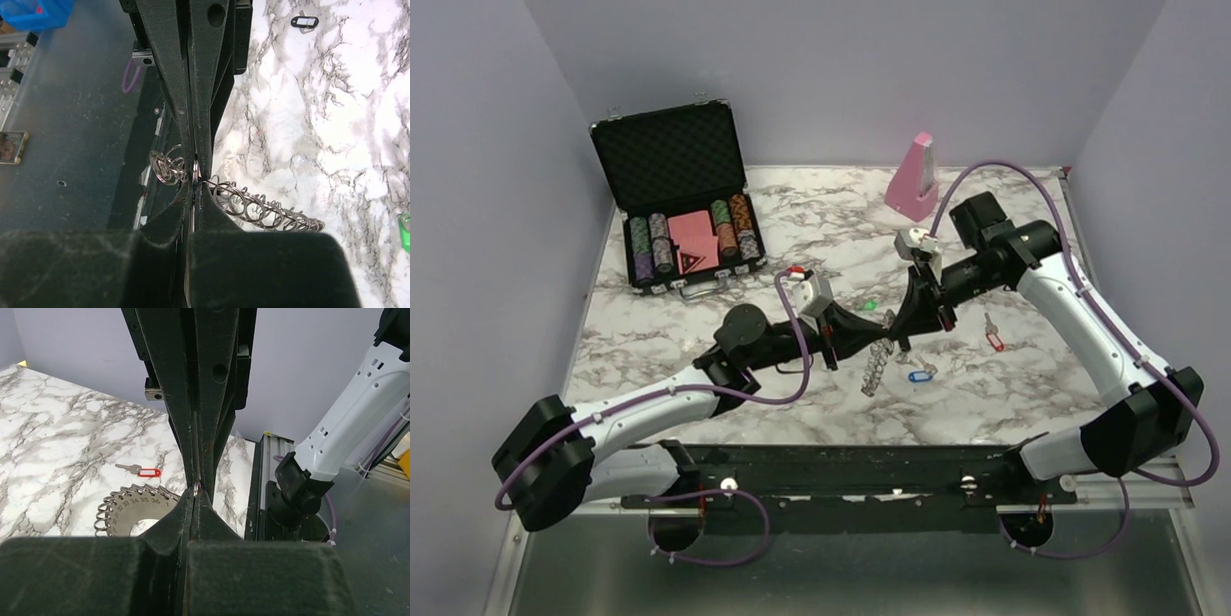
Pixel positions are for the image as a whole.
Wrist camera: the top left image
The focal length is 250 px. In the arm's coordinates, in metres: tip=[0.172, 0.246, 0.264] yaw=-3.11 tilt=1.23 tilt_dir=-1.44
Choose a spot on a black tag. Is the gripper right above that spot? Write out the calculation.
Black tag: at (304, 21)
Going straight down, the gripper lands at: (249, 222)
Offset right in the picture ≈ 0.125 m
Offset up in the picture ≈ 0.348 m
Picture right, in the arm's axes = (cos(yaw), sin(yaw)) = (cos(-3.11), sin(-3.11)) = (-1.000, -0.032)
Picture up, in the arm's axes = (-sin(yaw), cos(yaw)) = (0.032, -1.000)
Move = offset right · picture right + offset up · picture up = 0.125 · (-1.000, -0.032) + 0.348 · (0.032, -1.000) = (-0.114, -0.352) m
Goal = tip + move = (0.172, 0.246) + (-0.114, -0.352) = (0.058, -0.106) m
Length of the move = √((-0.114)² + (-0.352)²) = 0.370 m
Lined up (within 0.02 m)? 0.370 ≥ 0.02, so no
